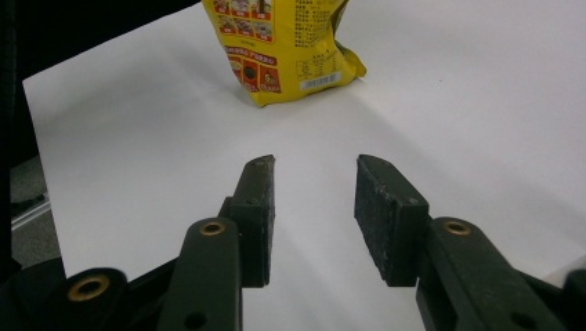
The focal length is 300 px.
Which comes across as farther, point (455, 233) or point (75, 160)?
point (75, 160)

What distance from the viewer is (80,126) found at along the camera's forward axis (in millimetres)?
284

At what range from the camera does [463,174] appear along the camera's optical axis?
193 mm

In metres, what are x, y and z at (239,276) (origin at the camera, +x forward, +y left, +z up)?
(0.057, 0.010, -0.021)

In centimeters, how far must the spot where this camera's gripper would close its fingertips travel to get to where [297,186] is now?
9.5

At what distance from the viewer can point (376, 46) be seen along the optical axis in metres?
0.29

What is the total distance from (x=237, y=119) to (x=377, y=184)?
0.19 meters

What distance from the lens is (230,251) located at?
63 millimetres

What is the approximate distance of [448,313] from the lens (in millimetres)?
63

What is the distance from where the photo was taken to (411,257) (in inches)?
2.99

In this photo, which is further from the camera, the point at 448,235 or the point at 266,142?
the point at 266,142

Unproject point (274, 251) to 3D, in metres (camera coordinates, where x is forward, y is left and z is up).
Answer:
(0.182, 0.011, -0.052)

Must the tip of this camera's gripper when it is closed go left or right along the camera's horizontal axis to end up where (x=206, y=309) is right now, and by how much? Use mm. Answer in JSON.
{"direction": "left", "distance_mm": 23}

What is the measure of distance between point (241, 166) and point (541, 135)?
0.21 metres

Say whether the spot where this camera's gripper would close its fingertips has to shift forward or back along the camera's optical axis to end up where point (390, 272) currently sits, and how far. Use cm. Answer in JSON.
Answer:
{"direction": "back", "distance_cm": 3.4}

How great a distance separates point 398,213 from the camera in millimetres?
73

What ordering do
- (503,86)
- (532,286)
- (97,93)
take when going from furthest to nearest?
1. (97,93)
2. (503,86)
3. (532,286)

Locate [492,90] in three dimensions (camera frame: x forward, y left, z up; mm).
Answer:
(231, -155, 58)

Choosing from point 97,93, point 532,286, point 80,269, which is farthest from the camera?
point 97,93

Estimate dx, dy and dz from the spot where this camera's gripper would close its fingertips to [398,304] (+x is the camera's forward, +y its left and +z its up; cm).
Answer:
(4.2, -4.6, -6.5)

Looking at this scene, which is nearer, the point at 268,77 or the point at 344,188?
the point at 344,188

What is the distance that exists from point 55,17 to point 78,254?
87.9 cm

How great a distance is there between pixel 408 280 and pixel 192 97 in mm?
257

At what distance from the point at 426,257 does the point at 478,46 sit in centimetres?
26.8

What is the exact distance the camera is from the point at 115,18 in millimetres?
858

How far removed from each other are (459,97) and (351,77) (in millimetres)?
85

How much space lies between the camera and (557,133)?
0.20 meters
